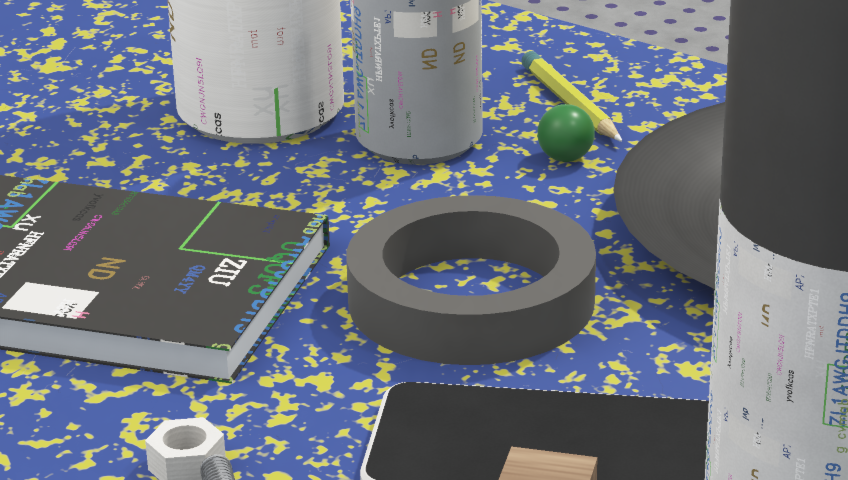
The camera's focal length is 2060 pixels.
Question: In this picture, how far from the camera is the nut located at (182, 448) in cm?
Answer: 79

Question: What's the depth to the pencil located at (568, 93) in cm?
Answer: 107

Question: Depth to point (838, 266), please. Measure in cm.
Answer: 59

Question: Compute the depth of point (671, 300) in camera coordinates. Measure in cm.
Answer: 89

